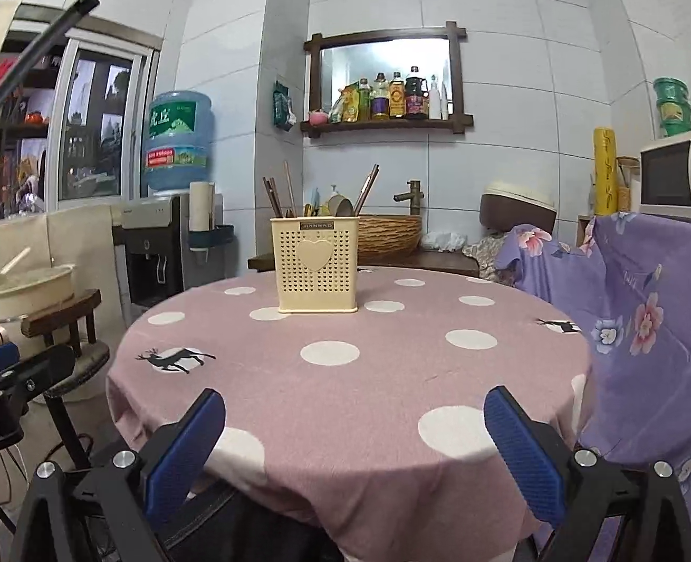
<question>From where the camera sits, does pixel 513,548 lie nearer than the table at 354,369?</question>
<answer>yes</answer>
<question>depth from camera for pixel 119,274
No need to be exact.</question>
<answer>approx. 42 in</answer>
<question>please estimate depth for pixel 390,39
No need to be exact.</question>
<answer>approx. 47 in</answer>
